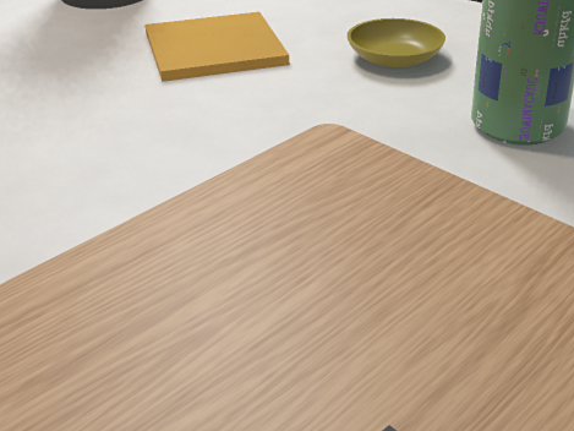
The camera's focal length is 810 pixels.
depth at point (409,367) - 36 cm.
the tile at (214,45) or the jar at (534,12) farther away - The tile.
viewer distance to the bowl at (395,42) - 67 cm.
point (430,141) camera range - 54 cm.
line length the tile at (214,45) to point (528,124) - 27 cm.
